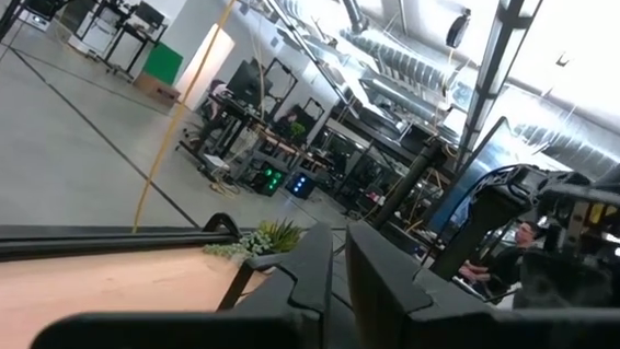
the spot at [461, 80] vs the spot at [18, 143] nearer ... spot at [18, 143]
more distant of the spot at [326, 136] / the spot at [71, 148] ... spot at [326, 136]
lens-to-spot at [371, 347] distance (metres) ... 0.08
